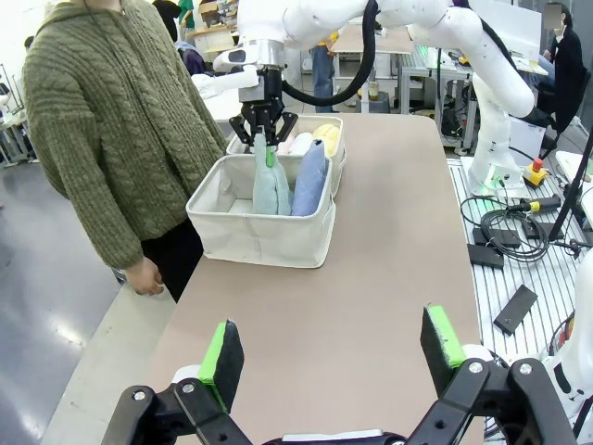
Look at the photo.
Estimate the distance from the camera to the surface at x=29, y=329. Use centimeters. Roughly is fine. 151 cm
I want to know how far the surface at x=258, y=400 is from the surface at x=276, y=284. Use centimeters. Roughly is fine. 25 cm
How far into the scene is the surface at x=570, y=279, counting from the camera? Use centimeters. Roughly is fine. 78 cm
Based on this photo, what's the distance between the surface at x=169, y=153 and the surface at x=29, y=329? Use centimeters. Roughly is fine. 171 cm
